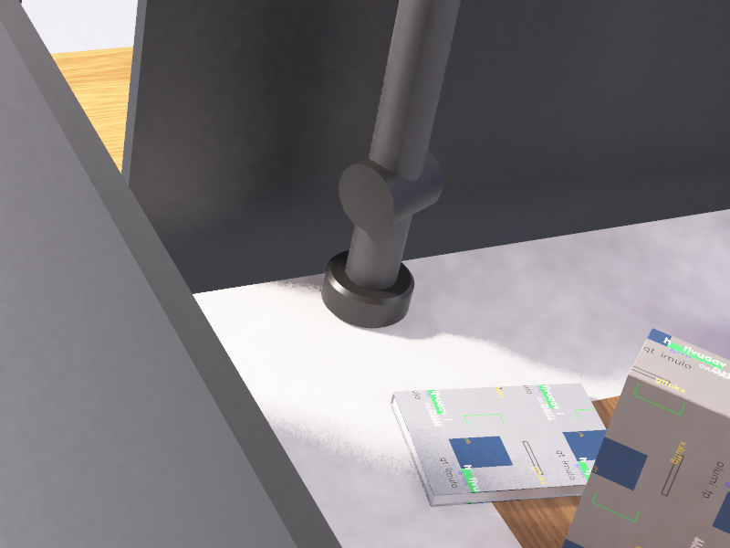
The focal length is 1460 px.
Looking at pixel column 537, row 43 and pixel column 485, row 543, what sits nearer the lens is pixel column 485, row 543.
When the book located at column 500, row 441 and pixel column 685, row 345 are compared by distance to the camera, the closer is pixel column 685, row 345.
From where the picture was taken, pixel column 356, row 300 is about 1.33 m away.
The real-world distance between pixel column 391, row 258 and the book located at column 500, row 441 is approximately 0.20 m.
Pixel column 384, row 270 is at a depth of 1.33 m.
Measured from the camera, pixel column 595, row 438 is 1.26 m away.
